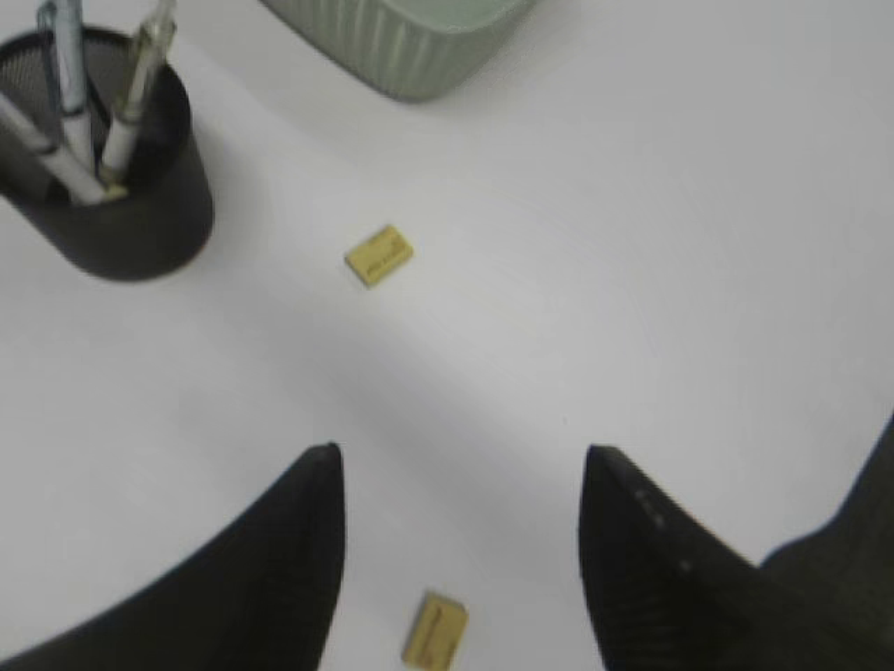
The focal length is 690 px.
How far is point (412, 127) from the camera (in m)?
0.400
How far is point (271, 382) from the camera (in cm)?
34.5
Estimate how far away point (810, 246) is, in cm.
44.2
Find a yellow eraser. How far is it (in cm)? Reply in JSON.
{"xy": [386, 250], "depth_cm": 37.0}
